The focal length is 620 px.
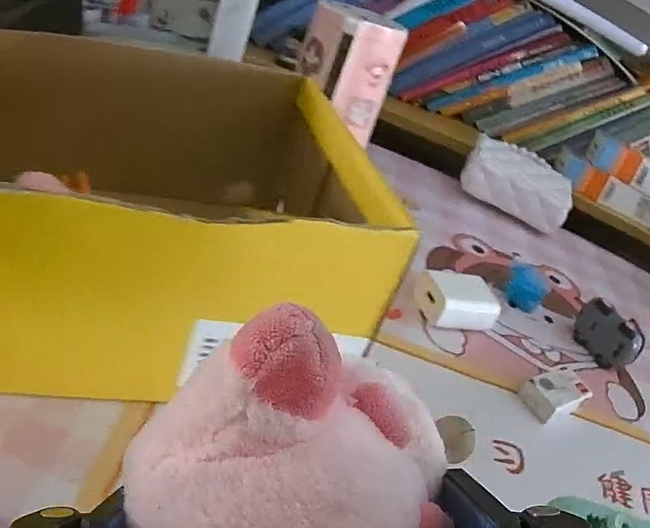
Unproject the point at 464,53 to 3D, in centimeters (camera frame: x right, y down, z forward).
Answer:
(17.5, -26.8, 73.4)

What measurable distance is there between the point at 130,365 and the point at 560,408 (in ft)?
0.90

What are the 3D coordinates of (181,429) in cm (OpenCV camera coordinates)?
(-2.7, 3.1, 11.1)

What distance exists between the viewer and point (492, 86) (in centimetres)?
74.5

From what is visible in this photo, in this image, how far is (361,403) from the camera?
0.12 metres

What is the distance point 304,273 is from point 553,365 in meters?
0.27

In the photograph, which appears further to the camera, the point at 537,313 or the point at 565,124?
the point at 565,124

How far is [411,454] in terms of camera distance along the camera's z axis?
0.403ft

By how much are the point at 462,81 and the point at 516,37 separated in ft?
0.30

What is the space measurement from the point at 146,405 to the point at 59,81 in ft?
0.78

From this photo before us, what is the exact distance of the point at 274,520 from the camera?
0.334 feet

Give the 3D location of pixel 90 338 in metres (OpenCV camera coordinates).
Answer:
(-0.104, 0.032, 0.258)

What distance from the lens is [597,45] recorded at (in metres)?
0.69

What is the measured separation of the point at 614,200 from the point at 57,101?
2.098 ft

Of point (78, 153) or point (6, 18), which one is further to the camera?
point (6, 18)

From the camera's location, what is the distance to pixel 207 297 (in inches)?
10.34

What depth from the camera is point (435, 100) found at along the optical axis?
76.9cm

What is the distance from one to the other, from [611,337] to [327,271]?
0.31 m

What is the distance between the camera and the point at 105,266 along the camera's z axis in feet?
0.78

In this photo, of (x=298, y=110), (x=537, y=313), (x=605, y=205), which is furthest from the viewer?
(x=605, y=205)

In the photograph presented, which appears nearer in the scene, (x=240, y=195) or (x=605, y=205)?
(x=240, y=195)

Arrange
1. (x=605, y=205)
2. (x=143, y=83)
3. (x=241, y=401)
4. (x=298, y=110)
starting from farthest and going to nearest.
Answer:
(x=605, y=205)
(x=298, y=110)
(x=143, y=83)
(x=241, y=401)

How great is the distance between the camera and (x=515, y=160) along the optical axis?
2.173 feet
